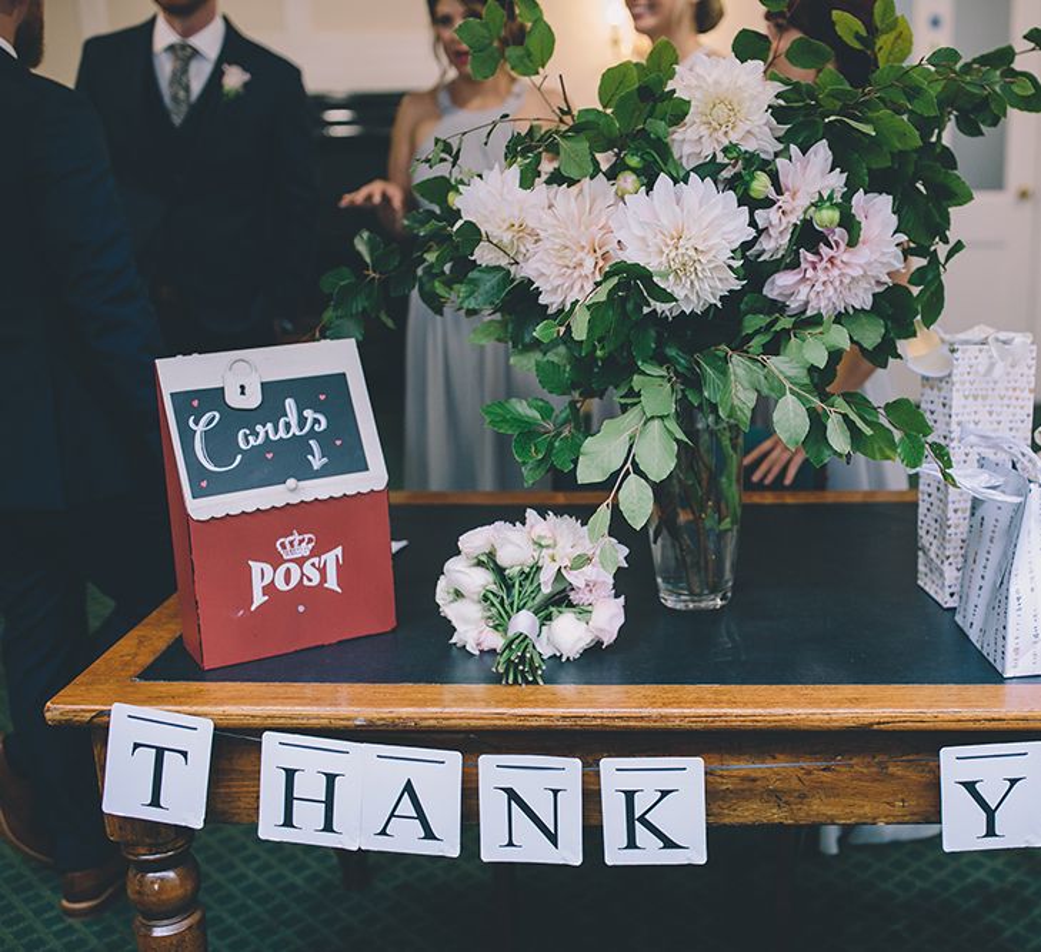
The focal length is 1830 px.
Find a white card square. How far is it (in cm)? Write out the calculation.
Location: (157, 765)
Opposite edges: (136, 707), (177, 825)
Size in pixels = √((177 − 136)² + (825 − 707)²) = 125 px
True size ≈ 12.8 cm
Depth = focal length × true size / size in pixels = 1830 × 12.8 / 125 = 187.4 cm
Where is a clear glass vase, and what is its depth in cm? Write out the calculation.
Location: (698, 517)
Opposite edges: (687, 610), (710, 418)
Size in pixels = √((710 − 687)² + (610 − 418)²) = 193 px
True size ≈ 21.8 cm
Depth = focal length × true size / size in pixels = 1830 × 21.8 / 193 = 206.7 cm
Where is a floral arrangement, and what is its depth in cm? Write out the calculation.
Location: (531, 593)
Opposite edges: (439, 605), (613, 581)
Size in pixels = √((613 − 439)² + (605 − 581)²) = 176 px
True size ≈ 18.7 cm
Depth = focal length × true size / size in pixels = 1830 × 18.7 / 176 = 194.4 cm
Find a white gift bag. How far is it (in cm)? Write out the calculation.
Location: (953, 408)
Opposite edges: (933, 597), (984, 328)
Size in pixels = √((984 − 933)² + (597 − 328)²) = 274 px
True size ≈ 30.8 cm
Depth = focal length × true size / size in pixels = 1830 × 30.8 / 274 = 205.7 cm
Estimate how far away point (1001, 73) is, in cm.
199.2
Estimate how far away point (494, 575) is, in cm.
195.5
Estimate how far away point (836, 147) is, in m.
1.909
